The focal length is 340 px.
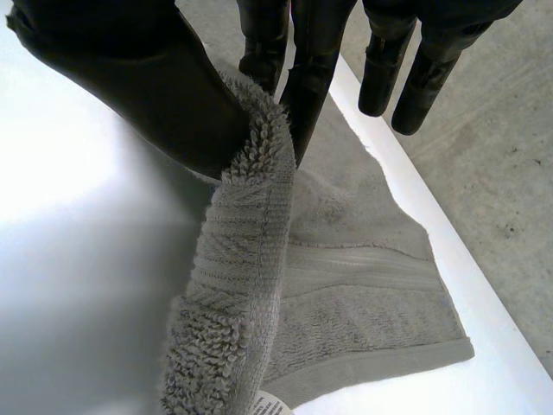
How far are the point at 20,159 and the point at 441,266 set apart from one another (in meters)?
0.502

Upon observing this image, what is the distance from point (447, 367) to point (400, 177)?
1.066ft

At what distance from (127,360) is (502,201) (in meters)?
0.640

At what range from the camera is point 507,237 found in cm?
58.2

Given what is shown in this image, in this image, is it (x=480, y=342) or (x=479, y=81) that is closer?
(x=480, y=342)

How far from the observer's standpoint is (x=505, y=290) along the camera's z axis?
1.901 ft

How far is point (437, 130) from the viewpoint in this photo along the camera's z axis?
673 mm

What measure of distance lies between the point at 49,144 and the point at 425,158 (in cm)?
65.8

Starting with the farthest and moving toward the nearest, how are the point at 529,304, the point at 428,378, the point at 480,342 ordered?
the point at 529,304
the point at 480,342
the point at 428,378

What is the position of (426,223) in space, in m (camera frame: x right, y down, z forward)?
(0.247, 0.030, 0.547)

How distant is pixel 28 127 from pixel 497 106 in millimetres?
690

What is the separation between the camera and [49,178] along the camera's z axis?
188mm

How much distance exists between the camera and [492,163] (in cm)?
60.3

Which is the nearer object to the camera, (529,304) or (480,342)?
(480,342)

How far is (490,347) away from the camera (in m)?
0.447

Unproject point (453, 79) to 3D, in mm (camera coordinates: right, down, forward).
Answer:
(350, -244, 657)

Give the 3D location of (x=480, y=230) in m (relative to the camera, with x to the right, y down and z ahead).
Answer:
(0.374, 0.047, 0.610)

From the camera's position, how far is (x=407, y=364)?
0.951 feet

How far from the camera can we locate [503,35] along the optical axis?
0.602 m

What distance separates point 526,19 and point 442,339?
0.575 metres

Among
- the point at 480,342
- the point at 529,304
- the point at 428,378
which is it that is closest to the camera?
the point at 428,378

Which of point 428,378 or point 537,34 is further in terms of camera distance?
point 537,34

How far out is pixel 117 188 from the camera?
20.8cm
